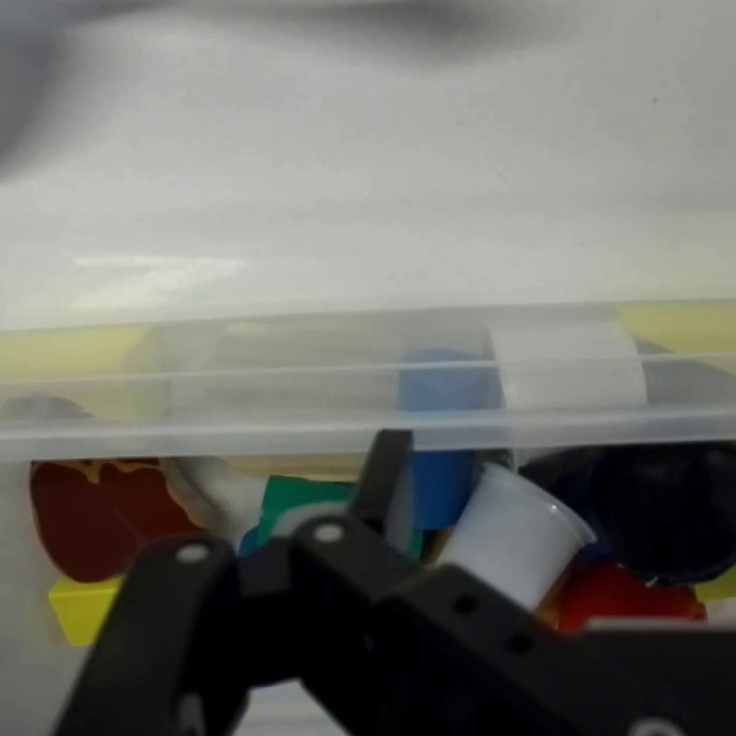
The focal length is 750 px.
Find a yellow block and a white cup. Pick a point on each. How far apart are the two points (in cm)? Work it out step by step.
Yellow block: pixel (81, 599), depth ≈ 28.1 cm
White cup: pixel (517, 538), depth ≈ 26.4 cm
Difference in the image plane ≈ 16.4 cm
Depth difference = 28.1 - 26.4 = 1.7 cm
Total distance = √(difference in the image plane² + depth difference²) = √(16.4² + 1.7²) = 16.5 cm
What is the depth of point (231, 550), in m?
0.110
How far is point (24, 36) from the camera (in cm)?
21.8
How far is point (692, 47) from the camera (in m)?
0.222
